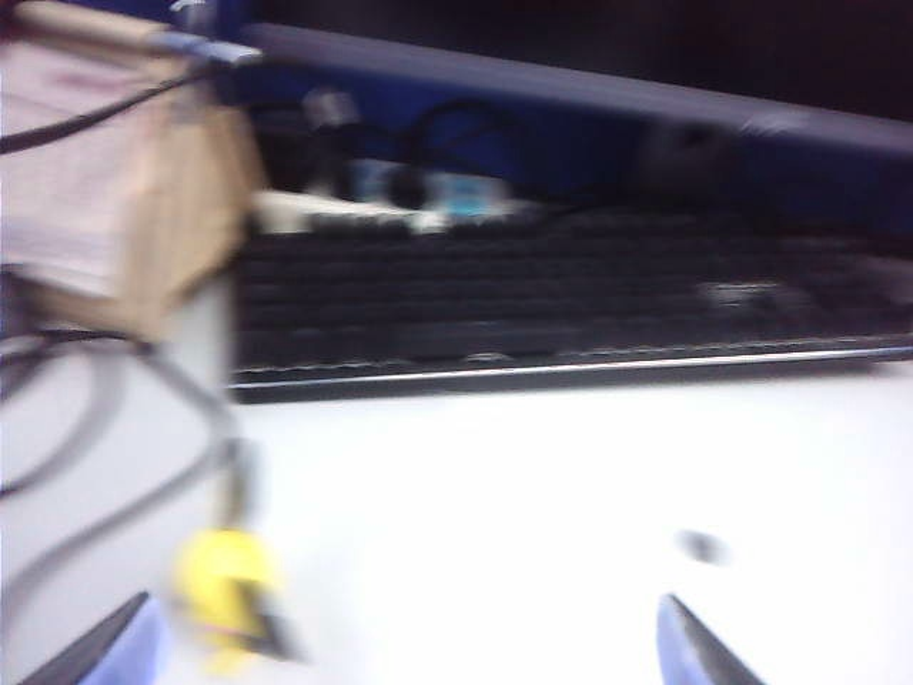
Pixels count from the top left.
Which direction, left or right, should a viewer glance to move from the doll at (230, 591) over to the dark coin at (699, 545) in this picture? Answer: right
If the gripper slid straight sideways into the dark coin at (699, 545), which side of the dark coin at (699, 545), as the camera sees it, would not take the hit, left or right? Answer: right
A gripper starting at the camera moves straight at a fixed speed. Which of the dark coin at (699, 545) or the doll at (230, 591) takes more time to reach? Answer: the dark coin
A robot must accept the correct claim about distance to the camera. Which does it accept: the dark coin at (699, 545) is nearer or the doll at (230, 591) is nearer? Answer: the doll is nearer
